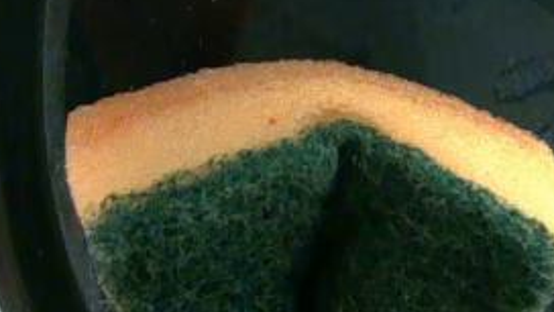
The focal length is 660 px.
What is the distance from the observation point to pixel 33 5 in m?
0.130

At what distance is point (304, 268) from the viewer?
2.89 inches

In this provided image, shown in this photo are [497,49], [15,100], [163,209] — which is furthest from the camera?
[497,49]

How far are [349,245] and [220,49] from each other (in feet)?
0.277

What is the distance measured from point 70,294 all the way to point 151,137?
9.2cm

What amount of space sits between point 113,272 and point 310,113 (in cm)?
2.7

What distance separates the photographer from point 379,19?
156mm

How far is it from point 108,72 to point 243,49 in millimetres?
30

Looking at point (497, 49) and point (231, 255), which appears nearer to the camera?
point (231, 255)

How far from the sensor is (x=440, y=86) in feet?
0.544

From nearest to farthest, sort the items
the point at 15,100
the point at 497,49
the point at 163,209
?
the point at 163,209, the point at 15,100, the point at 497,49

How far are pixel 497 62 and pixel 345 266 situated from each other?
0.113m

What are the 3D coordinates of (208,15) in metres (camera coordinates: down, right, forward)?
(-0.031, -0.015, 0.145)

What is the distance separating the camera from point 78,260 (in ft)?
0.506

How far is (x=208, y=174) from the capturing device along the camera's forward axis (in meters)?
0.069

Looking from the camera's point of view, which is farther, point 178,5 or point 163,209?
point 178,5

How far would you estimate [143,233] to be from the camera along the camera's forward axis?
67 mm

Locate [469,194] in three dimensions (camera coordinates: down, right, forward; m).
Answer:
(0.004, 0.020, 0.069)

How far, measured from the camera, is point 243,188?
0.225ft

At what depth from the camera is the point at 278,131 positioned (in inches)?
2.86

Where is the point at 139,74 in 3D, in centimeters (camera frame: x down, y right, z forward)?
(-1.8, -3.0, 14.5)
